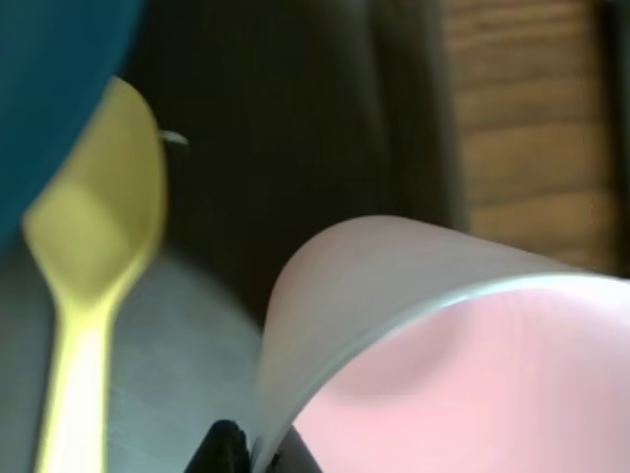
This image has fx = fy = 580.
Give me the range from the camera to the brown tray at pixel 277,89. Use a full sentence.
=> The estimated depth of the brown tray at pixel 277,89 from the camera is 16.3 cm.
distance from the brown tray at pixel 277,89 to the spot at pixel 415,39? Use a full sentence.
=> In the real scene, the brown tray at pixel 277,89 and the spot at pixel 415,39 are separated by 4.8 cm, point to point.
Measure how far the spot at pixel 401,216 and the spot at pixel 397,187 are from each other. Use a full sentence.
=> The spot at pixel 397,187 lies at a distance from the spot at pixel 401,216 of about 0.9 cm.
